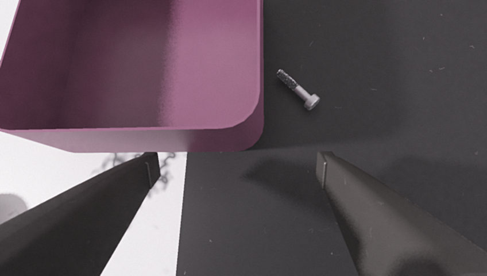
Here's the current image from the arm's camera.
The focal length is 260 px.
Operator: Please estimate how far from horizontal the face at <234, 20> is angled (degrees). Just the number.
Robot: 0
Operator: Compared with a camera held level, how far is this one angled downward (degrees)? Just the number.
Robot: 73
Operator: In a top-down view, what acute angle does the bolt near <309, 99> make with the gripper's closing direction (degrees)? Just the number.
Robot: 48
